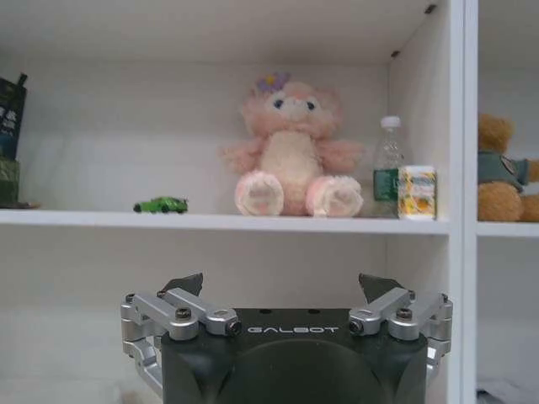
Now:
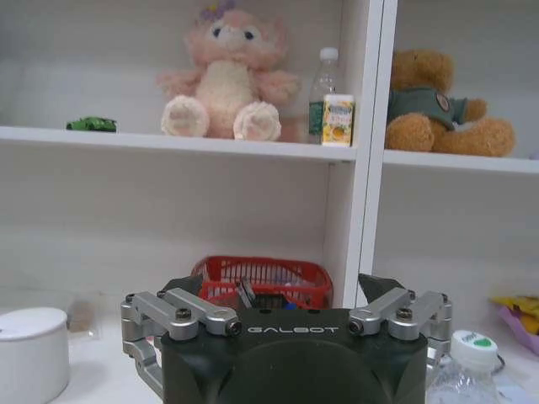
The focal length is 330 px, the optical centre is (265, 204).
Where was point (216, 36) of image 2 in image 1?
[277, 107]
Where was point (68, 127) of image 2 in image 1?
[136, 208]
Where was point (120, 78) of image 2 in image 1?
[168, 148]
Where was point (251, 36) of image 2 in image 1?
[312, 107]
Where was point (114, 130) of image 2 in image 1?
[186, 210]
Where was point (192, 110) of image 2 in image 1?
[273, 187]
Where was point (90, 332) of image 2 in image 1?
out of view
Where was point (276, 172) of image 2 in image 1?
[332, 238]
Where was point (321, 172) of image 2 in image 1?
[378, 235]
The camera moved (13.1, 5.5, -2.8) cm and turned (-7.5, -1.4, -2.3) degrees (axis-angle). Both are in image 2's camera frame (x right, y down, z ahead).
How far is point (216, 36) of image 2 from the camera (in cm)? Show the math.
In image 1: (277, 107)
Lens distortion: small
Corrected for the turn = (277, 107) rotated by (7.5, 1.4, 2.3) degrees = (291, 59)
Disparity in x = 291 - 216 = 75 px
Pixels from centre = 291 - 265 = 26 px
Depth = (focal length * move right - pixels from centre * move ahead) / disparity = (330 * 13.1 - 26 * (-2.8)) / 75 = (4323 - (-72.8)) / 75 = 4395.8 / 75 = 58.6 cm
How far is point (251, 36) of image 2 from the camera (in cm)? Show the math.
In image 1: (312, 107)
Lens distortion: small
Corrected for the turn = (312, 107) rotated by (7.5, 1.4, 2.3) degrees = (328, 60)
Disparity in x = 328 - 251 = 77 px
Pixels from centre = 328 - 265 = 63 px
Depth = (focal length * move right - pixels from centre * move ahead) / disparity = (330 * 13.1 - 63 * (-2.8)) / 77 = (4323 - (-176.4)) / 77 = 4499.4 / 77 = 58.4 cm
